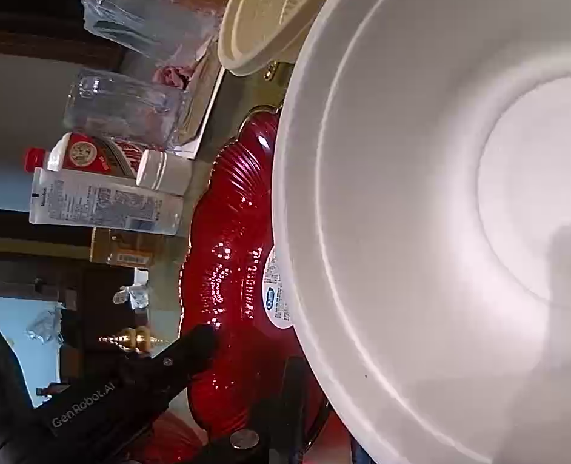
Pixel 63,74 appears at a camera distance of 1229 millimetres.
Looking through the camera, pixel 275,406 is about 88 millimetres away.
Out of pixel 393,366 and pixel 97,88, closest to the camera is pixel 393,366.
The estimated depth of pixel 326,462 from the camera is 170 millimetres.
